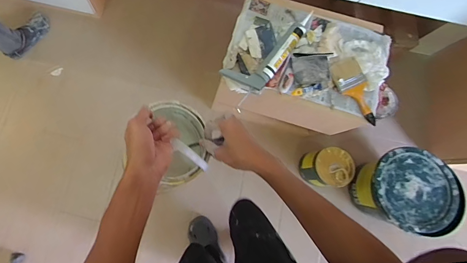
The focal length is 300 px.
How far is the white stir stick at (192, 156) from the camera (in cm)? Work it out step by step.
Endpoints: (171, 141), (208, 168)
Actual size ≈ 7.9 cm
Size in the image = √((208 − 171)² + (168 − 141)²) = 46 px
Depth = focal length × actual size / size in the image = 300 × 7.9 / 46 = 51.5 cm
